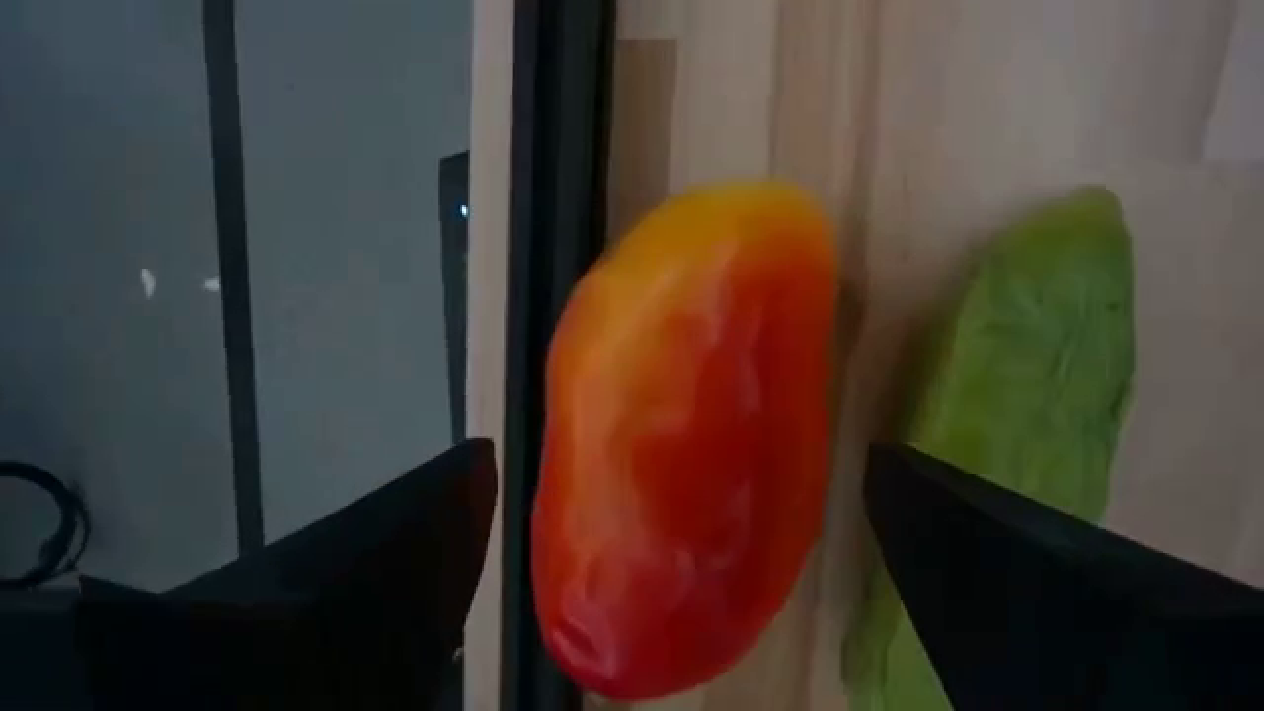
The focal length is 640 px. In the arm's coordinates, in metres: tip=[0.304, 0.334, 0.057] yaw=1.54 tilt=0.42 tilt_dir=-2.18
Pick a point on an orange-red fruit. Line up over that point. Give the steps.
Orange-red fruit: at (692, 354)
Where the gripper would land: (695, 473)
Gap right in the picture ≈ 0.004 m
Gap up in the picture ≈ 0.022 m
Picture right, in the arm's axes = (cos(yaw), sin(yaw)) = (cos(1.54), sin(1.54)) = (0.031, 1.000)
Picture up, in the arm's axes = (-sin(yaw), cos(yaw)) = (-1.000, 0.031)
Move = gap right × picture right + gap up × picture up = 0.004 × (0.031, 1.000) + 0.022 × (-1.000, 0.031) = (-0.022, 0.005) m
New position = tip + move = (0.304, 0.334) + (-0.022, 0.005) = (0.282, 0.339) m
Distance to move = √((-0.022)² + 0.005²) = 0.023 m
Lined up before moving (within 0.02 m)? 0.023 ≥ 0.02, so no
